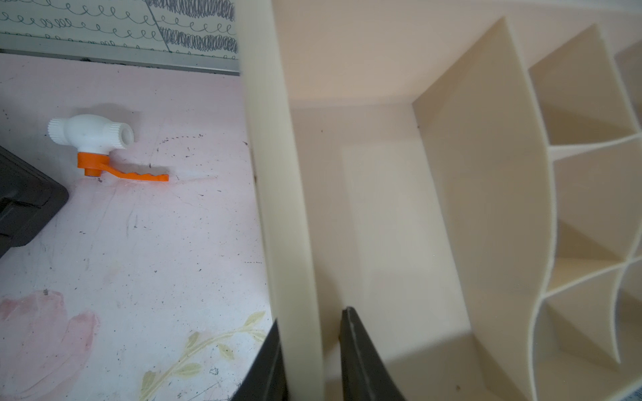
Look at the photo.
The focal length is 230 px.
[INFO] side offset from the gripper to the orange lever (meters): left by 0.260
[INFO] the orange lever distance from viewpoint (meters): 0.263
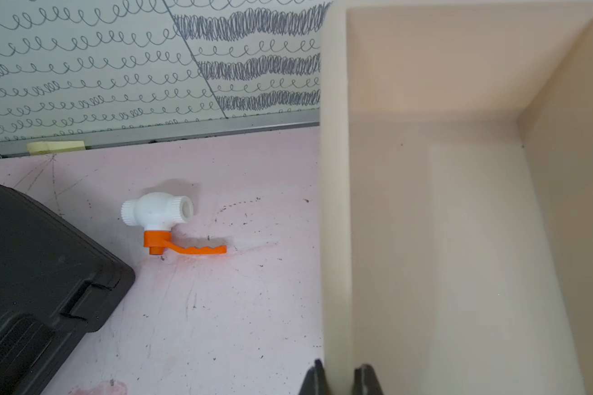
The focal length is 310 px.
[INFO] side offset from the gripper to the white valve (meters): left by 0.203
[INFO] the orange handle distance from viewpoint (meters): 0.347
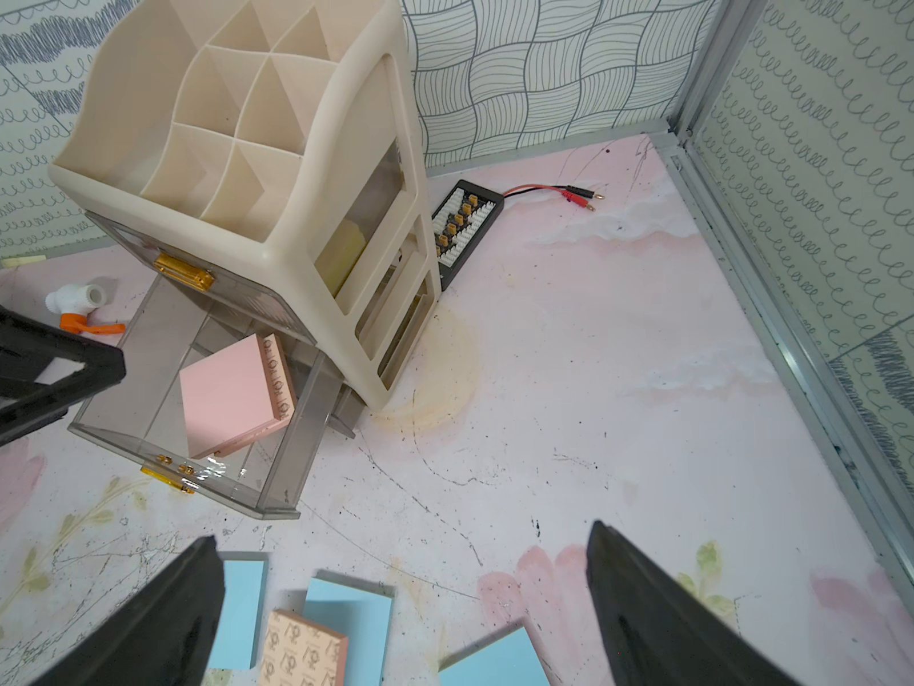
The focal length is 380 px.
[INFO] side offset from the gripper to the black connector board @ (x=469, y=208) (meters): right by 0.083
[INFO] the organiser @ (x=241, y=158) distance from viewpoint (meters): 0.222
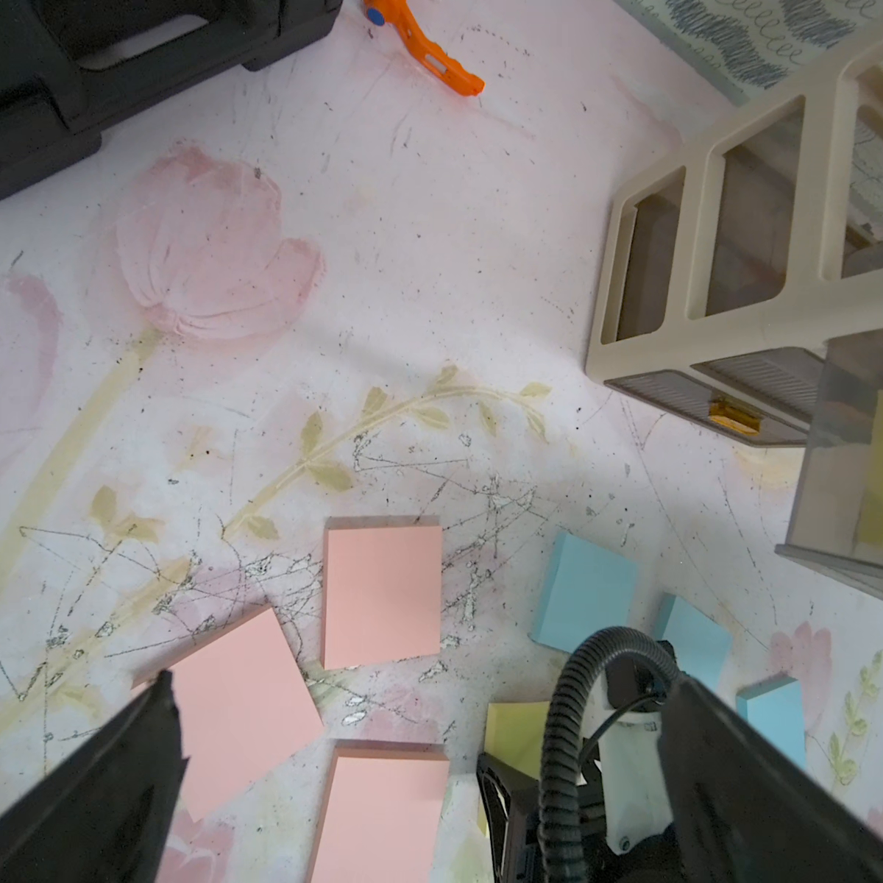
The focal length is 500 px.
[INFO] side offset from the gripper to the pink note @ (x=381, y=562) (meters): left by 0.026
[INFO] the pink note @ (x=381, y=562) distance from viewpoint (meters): 0.308
